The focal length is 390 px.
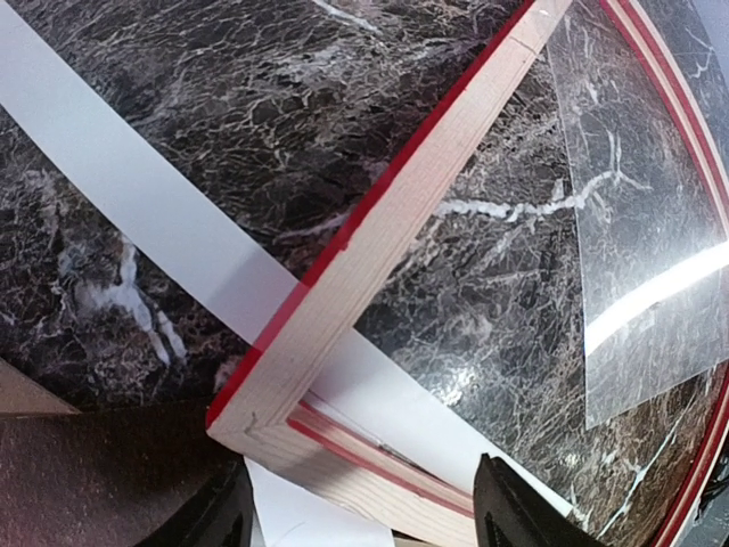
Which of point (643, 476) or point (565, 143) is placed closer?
point (565, 143)

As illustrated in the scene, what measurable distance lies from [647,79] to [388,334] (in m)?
0.27

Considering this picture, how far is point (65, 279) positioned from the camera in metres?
0.10

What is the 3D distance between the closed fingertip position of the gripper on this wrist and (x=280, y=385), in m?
0.03

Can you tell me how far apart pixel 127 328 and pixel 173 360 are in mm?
17

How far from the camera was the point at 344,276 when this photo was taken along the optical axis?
10.6cm

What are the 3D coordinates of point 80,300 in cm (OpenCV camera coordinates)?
(-8.3, 0.8, 9.8)

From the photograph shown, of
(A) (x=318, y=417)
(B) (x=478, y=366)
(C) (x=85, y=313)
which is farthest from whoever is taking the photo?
(B) (x=478, y=366)

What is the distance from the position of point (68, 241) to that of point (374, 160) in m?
0.10

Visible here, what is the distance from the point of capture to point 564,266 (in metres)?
0.16

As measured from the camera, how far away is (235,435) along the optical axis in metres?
0.10

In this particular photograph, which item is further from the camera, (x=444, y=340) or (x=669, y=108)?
(x=669, y=108)

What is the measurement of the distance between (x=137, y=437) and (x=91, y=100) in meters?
0.11

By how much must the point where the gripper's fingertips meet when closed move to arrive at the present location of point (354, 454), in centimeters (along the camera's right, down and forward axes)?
(-0.2, 0.3, 2.3)

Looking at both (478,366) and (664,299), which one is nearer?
(478,366)

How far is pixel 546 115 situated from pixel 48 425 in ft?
0.77

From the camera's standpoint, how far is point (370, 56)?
0.420 feet

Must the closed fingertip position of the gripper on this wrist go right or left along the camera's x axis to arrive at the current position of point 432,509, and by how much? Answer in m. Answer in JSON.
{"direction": "right", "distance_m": 0.025}

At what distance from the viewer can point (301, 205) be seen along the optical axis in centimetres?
12.1

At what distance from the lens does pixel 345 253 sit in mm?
106

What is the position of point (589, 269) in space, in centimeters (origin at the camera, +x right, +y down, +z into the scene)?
(11.7, -0.3, 17.1)

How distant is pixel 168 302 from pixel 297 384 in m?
0.05

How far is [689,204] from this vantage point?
22.1 cm

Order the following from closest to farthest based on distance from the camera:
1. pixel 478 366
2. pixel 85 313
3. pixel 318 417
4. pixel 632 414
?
pixel 85 313, pixel 318 417, pixel 478 366, pixel 632 414

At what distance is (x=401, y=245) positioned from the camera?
111 millimetres

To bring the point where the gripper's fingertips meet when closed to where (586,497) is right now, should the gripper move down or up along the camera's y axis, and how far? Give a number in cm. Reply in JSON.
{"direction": "down", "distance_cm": 8.2}

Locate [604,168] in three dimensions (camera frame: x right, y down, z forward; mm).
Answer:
(134, -57, 176)
